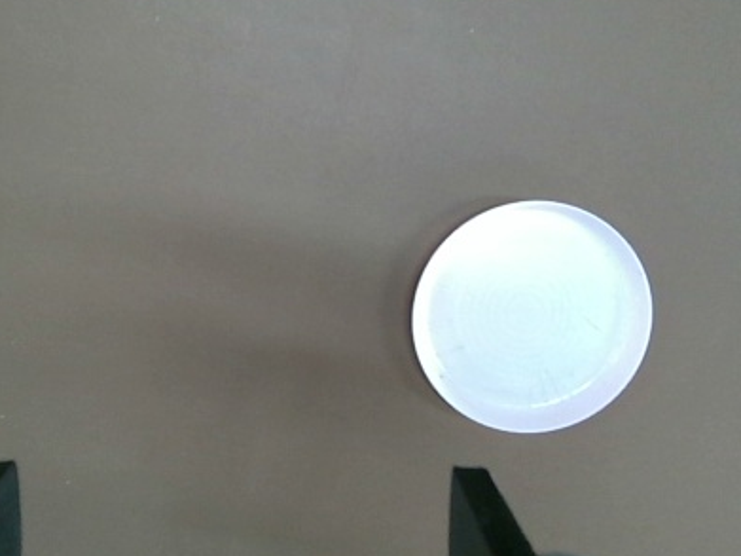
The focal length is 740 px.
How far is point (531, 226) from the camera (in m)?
0.577
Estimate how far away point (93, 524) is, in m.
0.626
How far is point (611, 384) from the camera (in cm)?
58.7
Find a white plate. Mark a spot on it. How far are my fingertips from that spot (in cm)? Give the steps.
Where the fingertips would meet: pixel (242, 484), depth ≈ 16.4 cm
White plate: pixel (533, 314), depth ≈ 58.7 cm
Forward = object depth - fingertip depth = 58.7 - 16.4 = 42.3 cm
Right of the fingertips ≈ 20.5 cm
Down from the fingertips ≈ 1.8 cm
Distance = sqrt(forward^2 + right^2 + down^2) = sqrt(42.3^2 + 20.5^2 + 1.8^2) = 47.0 cm
